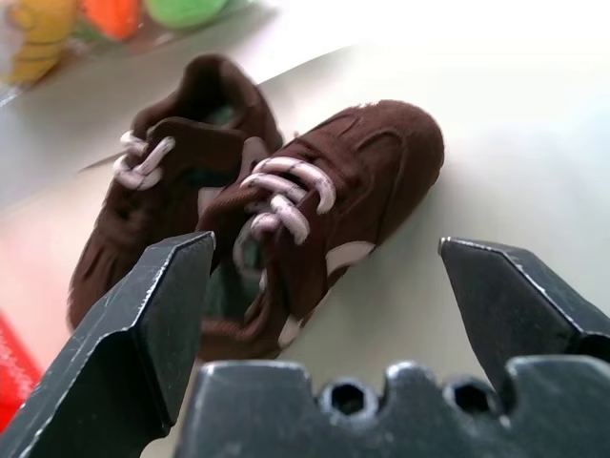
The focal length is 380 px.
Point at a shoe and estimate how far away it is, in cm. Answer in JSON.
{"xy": [316, 205], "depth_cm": 14.1}
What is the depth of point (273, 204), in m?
0.139
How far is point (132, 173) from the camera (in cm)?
18.2
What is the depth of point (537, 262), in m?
0.075
